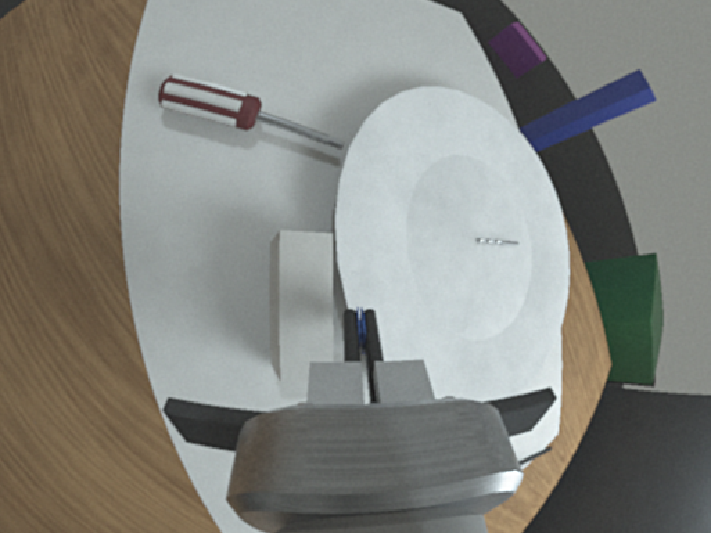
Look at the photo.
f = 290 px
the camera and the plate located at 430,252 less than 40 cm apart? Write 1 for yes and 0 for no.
1

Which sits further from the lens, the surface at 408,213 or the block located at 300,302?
the surface at 408,213

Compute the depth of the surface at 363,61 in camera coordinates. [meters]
approx. 0.191 m

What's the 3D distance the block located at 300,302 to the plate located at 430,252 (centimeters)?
approx. 10.4 cm

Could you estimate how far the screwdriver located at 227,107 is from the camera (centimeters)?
approx. 12.8 cm

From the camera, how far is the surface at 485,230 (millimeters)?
approx. 218 mm

